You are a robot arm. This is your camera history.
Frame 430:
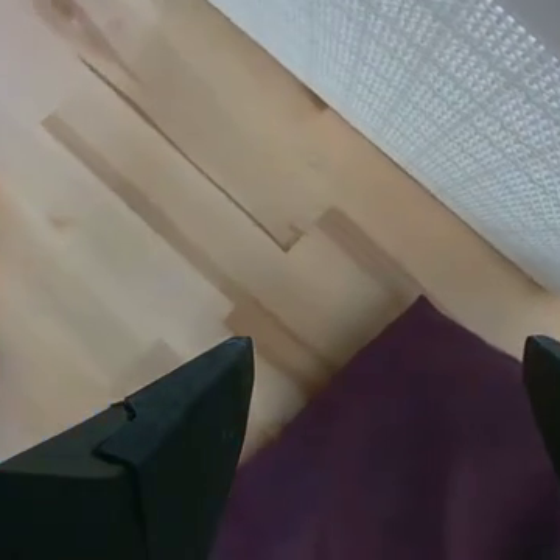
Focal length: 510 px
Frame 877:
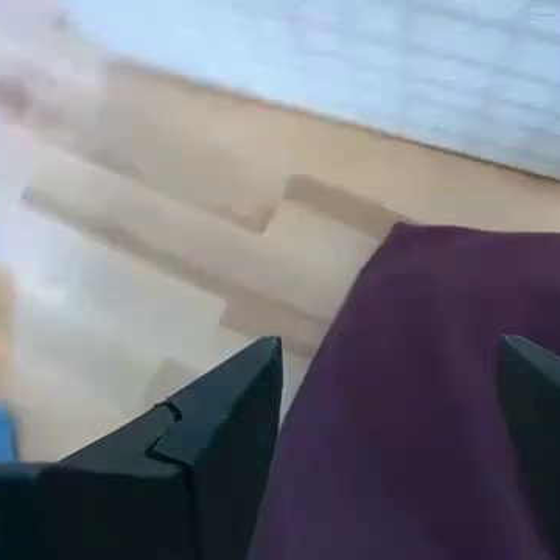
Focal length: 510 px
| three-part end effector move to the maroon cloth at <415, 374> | right 0.014m, down 0.052m, forward 0.084m |
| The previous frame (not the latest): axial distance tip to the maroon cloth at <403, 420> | 0.117m |
